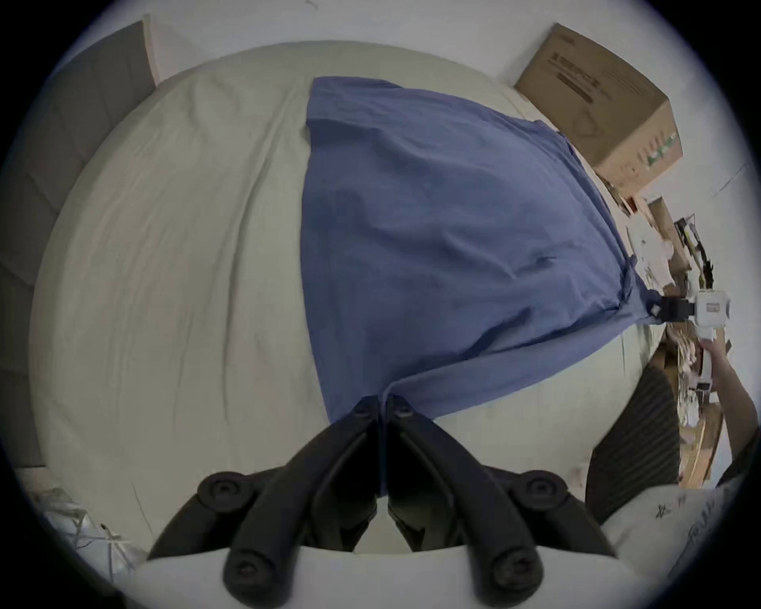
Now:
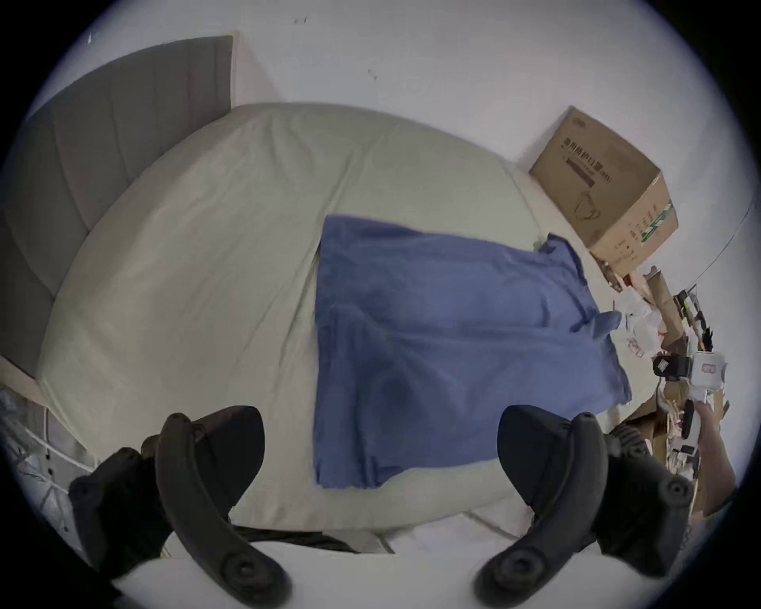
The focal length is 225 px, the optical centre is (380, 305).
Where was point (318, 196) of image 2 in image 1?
[246, 137]
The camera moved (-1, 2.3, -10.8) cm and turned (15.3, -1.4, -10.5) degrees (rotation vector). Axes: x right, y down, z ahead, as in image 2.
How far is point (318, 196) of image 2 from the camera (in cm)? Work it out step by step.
Same point in image 1: (246, 137)
Lens distortion: too large to triangulate
Depth by eye: about 32.4 cm
